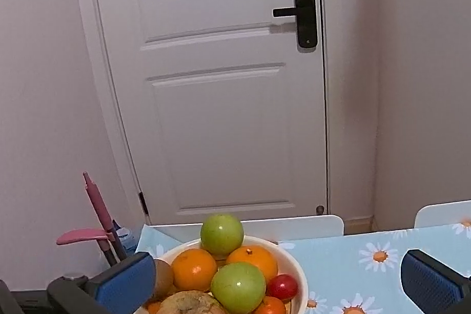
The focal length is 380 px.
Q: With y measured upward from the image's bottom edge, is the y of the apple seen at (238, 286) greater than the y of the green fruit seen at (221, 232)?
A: no
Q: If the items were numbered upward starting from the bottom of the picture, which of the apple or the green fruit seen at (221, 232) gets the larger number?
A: the green fruit
